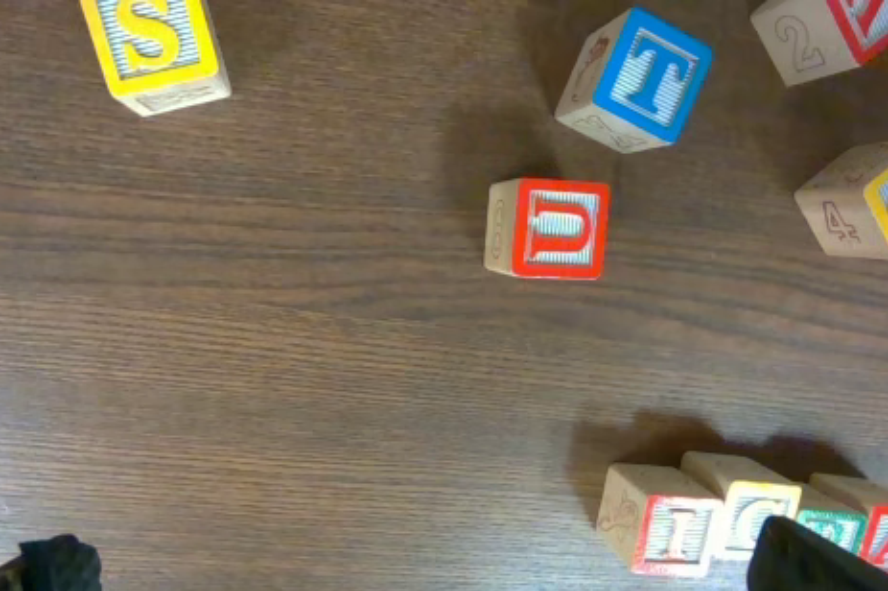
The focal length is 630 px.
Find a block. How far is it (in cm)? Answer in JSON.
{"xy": [641, 68], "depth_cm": 18.6}
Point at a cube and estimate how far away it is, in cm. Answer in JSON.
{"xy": [879, 200], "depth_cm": 20.6}
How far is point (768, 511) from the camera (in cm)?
22.3
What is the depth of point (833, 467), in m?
0.26
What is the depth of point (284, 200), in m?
0.21
